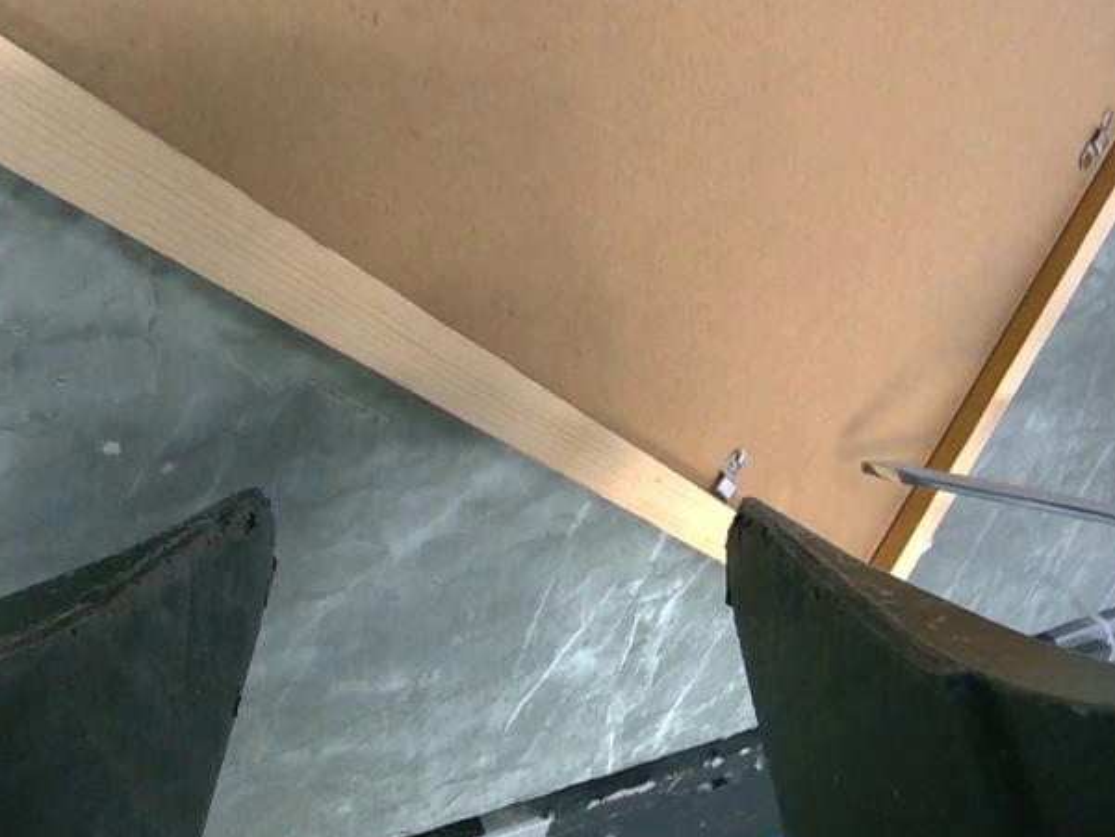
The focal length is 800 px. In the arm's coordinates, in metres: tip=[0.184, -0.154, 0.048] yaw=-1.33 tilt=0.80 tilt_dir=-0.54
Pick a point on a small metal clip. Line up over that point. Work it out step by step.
Small metal clip: pixel (733, 464)
Where the gripper would land: (399, 439)
Offset right in the picture ≈ 0.100 m
Offset up in the picture ≈ -0.027 m
Picture right, in the arm's axes = (cos(yaw), sin(yaw)) = (cos(-1.33), sin(-1.33)) = (0.238, -0.971)
Picture up, in the arm's axes = (-sin(yaw), cos(yaw)) = (0.971, 0.238)
Move = offset right × picture right + offset up × picture up = 0.100 × (0.238, -0.971) + (-0.027) × (0.971, 0.238) = (-0.002, -0.104) m
Target = tip + move = (0.184, -0.154) + (-0.002, -0.104) = (0.182, -0.258) m
Distance to move = √((-0.002)² + (-0.104)²) = 0.104 m
Lined up to begin with (within 0.02 m)? 0.104 ≥ 0.02, so no
